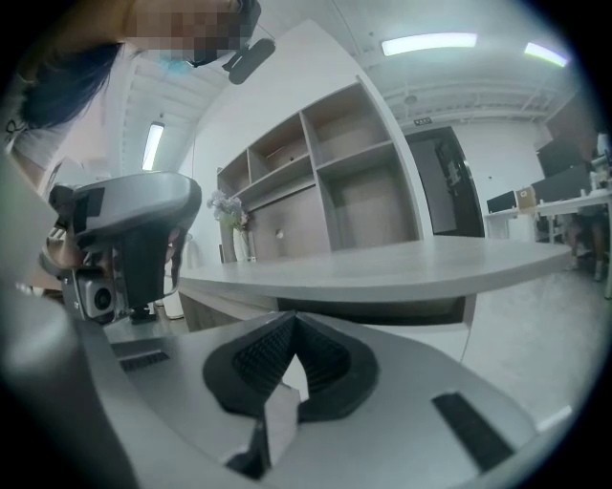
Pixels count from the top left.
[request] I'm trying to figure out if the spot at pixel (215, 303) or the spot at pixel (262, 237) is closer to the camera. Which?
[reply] The spot at pixel (215, 303)
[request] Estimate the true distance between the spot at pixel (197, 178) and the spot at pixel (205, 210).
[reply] 0.498m
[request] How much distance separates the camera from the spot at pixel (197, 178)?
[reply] 1.333m
